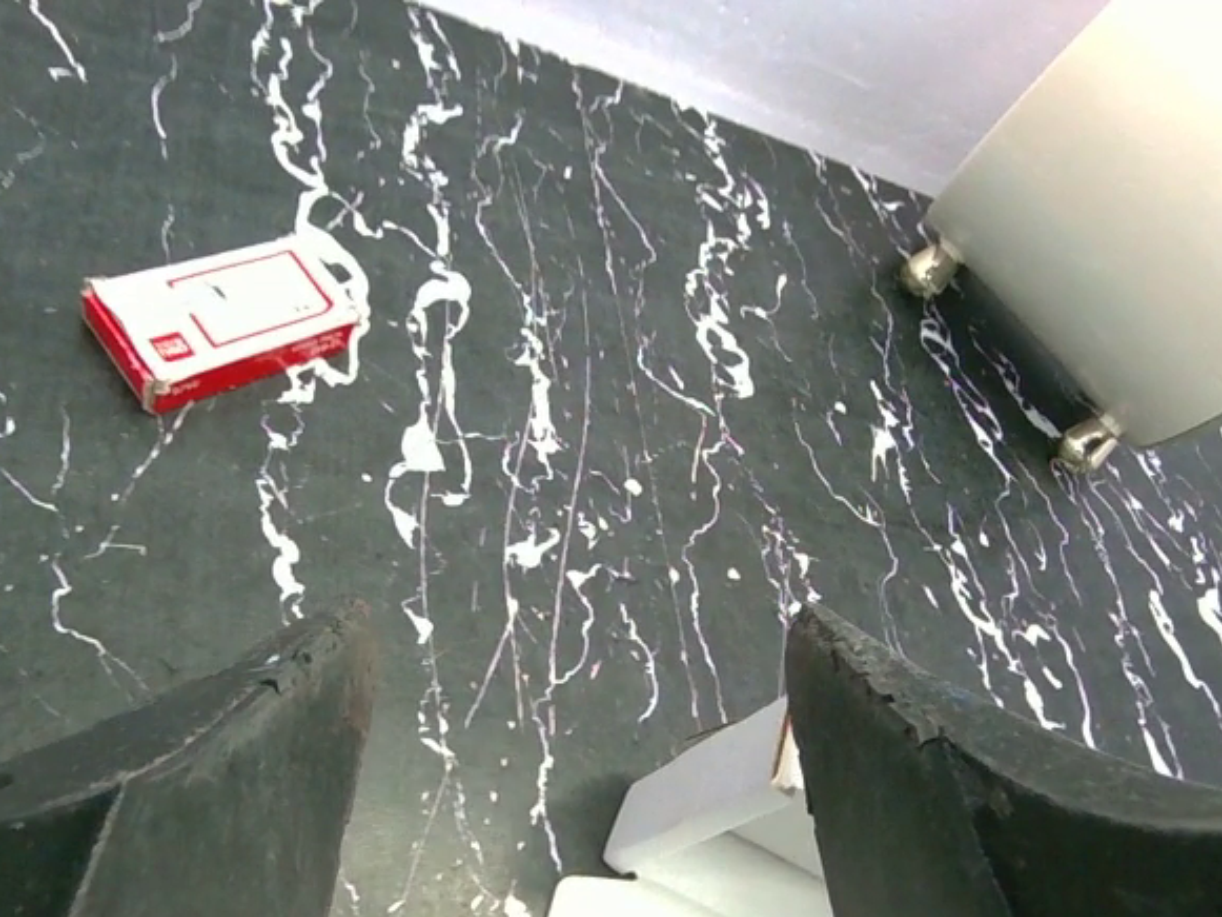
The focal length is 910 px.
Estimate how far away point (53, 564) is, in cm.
22.8
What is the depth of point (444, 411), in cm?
31.0
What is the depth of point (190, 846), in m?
0.082
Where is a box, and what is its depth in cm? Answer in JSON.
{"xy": [202, 324], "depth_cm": 26.4}
